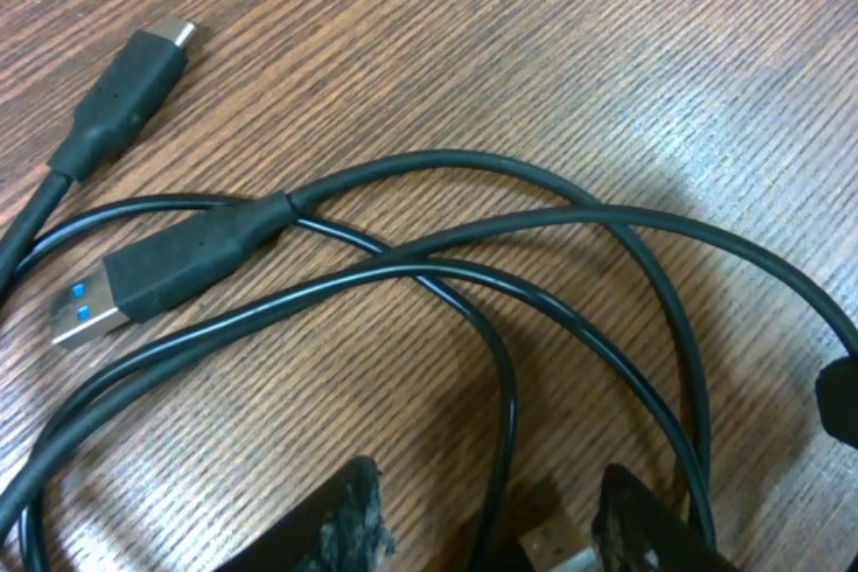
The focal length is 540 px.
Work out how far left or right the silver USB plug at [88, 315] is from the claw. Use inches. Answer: 3.1 inches to the left.
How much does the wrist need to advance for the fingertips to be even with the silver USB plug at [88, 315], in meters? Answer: 0.019 meters ahead.
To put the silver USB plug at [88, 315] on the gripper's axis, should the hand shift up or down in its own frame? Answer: The gripper should go up.
